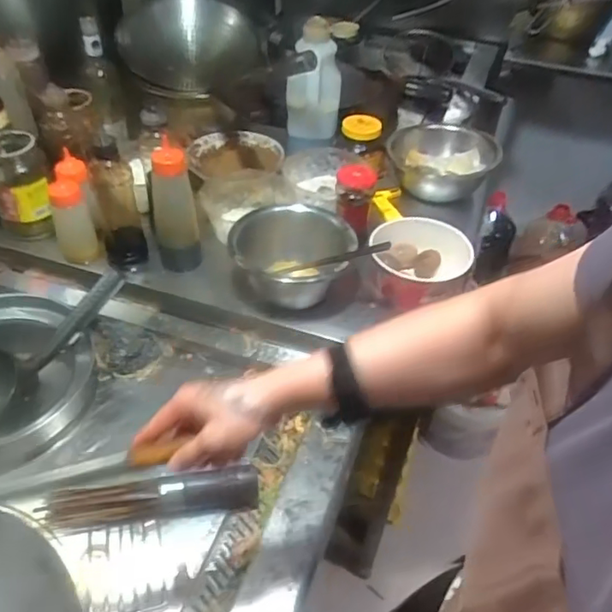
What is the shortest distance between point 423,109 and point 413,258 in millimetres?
844

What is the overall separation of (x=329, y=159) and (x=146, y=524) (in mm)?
762

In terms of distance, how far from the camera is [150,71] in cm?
130.4

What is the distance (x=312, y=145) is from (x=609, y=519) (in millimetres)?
992

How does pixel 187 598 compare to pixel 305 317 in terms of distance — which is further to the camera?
pixel 305 317

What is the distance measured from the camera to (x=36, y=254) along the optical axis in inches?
39.98

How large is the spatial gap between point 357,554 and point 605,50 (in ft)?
4.686

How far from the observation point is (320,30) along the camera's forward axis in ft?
3.658

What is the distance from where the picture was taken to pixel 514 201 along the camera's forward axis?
6.282ft

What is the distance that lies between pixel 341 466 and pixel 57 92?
79.7 cm

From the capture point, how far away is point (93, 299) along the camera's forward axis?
2.878 feet

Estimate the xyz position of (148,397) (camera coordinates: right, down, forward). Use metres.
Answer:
(-0.253, 0.148, 0.901)

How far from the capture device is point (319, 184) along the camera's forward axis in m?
1.163

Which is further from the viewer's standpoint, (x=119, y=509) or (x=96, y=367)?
(x=96, y=367)

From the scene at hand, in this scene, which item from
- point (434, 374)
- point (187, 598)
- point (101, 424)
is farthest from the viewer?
point (101, 424)

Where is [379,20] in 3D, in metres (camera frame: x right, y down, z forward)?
(0.246, -0.963, 2.026)

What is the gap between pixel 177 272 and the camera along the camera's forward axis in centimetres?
100.0

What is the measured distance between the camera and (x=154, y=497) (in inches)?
28.40

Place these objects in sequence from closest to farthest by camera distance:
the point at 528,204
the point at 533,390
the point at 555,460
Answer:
the point at 555,460 < the point at 533,390 < the point at 528,204

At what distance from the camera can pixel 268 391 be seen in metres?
0.499

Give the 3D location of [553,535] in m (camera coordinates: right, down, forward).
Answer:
(0.121, 0.113, 0.280)

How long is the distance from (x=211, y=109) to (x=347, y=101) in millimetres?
470

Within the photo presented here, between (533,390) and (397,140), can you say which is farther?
(397,140)
